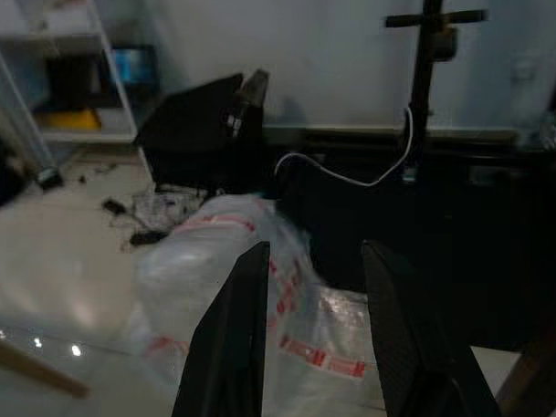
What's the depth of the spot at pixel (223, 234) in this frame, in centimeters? approximately 80.1 cm
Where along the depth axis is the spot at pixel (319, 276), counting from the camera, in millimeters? approximately 1043 mm
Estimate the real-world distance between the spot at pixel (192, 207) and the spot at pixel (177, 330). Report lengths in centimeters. approximately 67.5 cm
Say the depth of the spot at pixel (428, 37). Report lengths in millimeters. approximately 1084 mm
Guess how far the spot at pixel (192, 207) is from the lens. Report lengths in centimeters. approximately 139.4 cm
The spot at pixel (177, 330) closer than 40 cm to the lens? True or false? false
